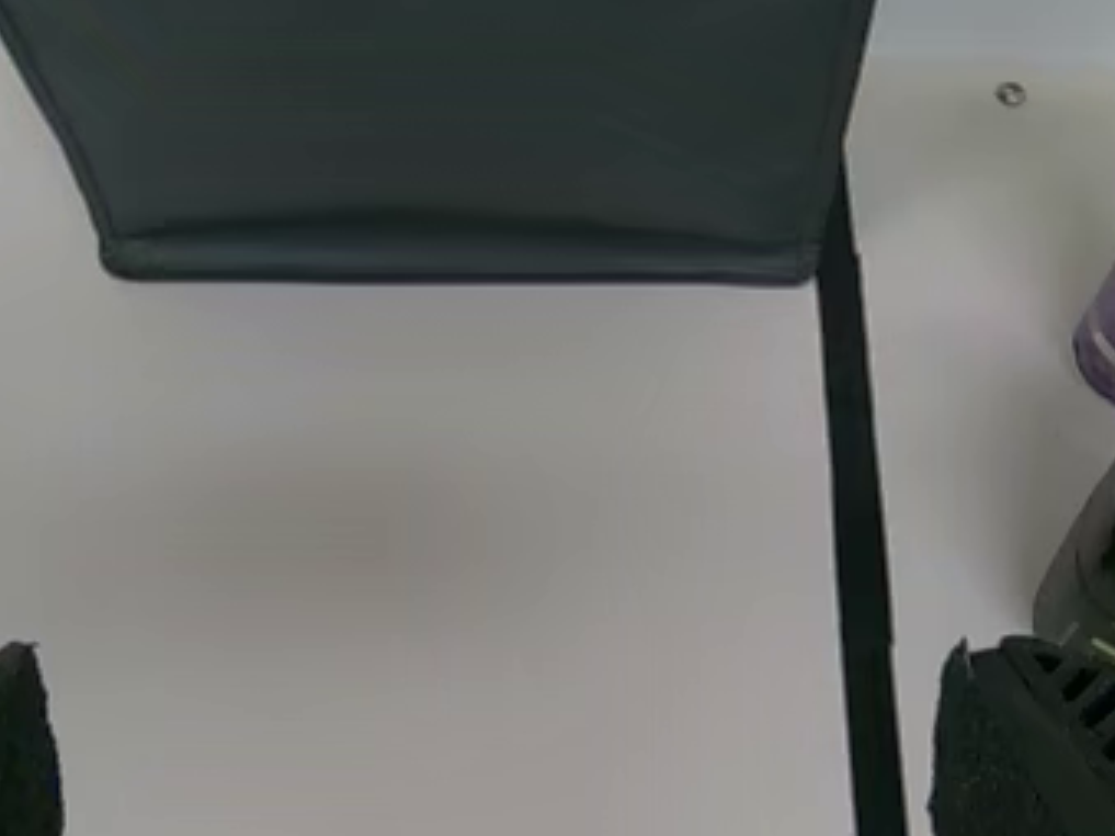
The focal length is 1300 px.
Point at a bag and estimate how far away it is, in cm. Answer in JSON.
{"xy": [317, 37], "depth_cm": 41.6}
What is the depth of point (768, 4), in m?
0.412
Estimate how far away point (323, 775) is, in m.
0.444
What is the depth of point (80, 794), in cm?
44.0
